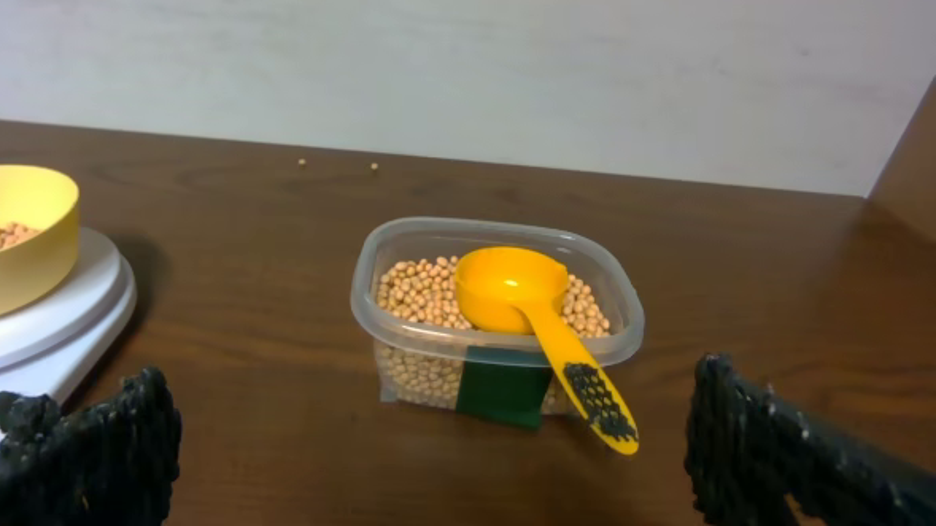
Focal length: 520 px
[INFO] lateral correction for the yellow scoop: Right.
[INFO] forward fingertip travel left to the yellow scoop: 20.2 centimetres.
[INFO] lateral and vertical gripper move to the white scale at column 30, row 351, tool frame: Left: 21.0 centimetres; down: 9.8 centimetres.
